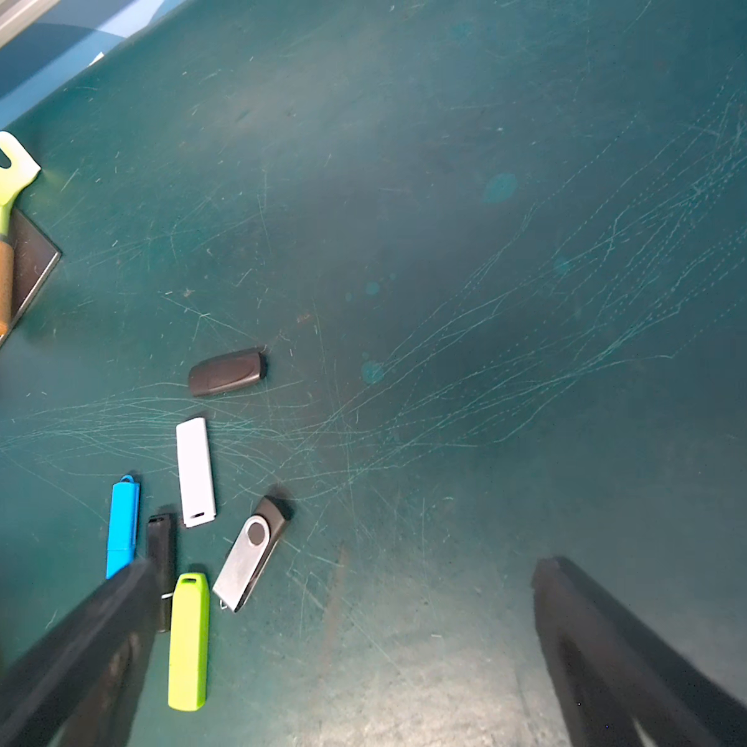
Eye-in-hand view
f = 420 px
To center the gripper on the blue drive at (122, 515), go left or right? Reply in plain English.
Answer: With the gripper as reference, the blue drive at (122, 515) sits to the left.
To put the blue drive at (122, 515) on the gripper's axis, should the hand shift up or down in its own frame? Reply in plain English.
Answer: To aim directly at the blue drive at (122, 515), the end effector must shift, in its own frame, down.
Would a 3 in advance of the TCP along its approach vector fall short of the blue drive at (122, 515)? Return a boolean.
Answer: true
